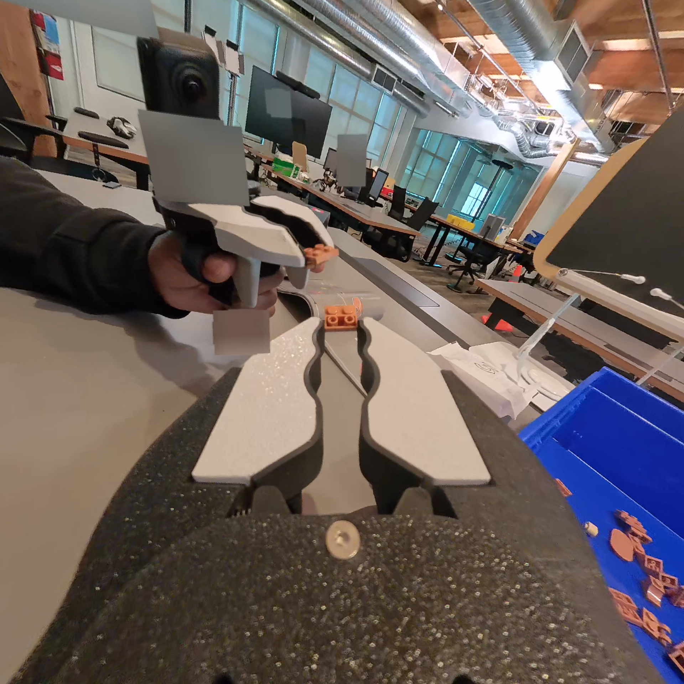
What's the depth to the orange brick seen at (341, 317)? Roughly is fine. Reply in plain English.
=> It's 14 cm away.
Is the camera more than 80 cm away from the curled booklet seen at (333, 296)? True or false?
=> False
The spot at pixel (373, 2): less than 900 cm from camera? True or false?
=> True
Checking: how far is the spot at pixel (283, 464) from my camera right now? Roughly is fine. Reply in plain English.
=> The depth is 7 cm.
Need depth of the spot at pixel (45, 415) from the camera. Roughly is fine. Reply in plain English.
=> It's roughly 19 cm from the lens.
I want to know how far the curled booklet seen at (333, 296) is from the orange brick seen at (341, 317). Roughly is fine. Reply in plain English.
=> Approximately 27 cm.
